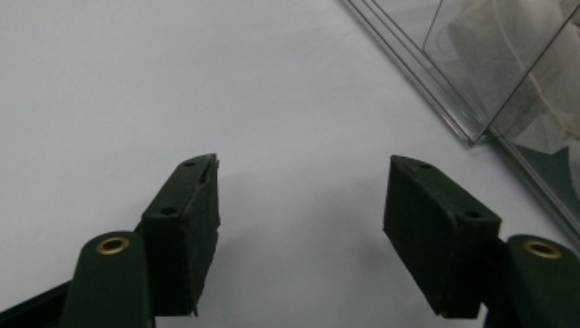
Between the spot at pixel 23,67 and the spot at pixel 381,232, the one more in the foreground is the spot at pixel 381,232.
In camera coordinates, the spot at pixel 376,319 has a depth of 10.4 centimetres.
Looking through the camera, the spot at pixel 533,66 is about 11.2 centimetres away.
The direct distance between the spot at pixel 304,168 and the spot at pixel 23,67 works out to 14.4 centimetres.
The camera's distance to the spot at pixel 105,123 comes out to 14.3 centimetres.
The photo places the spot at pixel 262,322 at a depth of 10.3 centimetres.
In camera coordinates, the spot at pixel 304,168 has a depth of 13.3 centimetres.
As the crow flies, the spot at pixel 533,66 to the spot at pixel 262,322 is 11.3 centimetres.
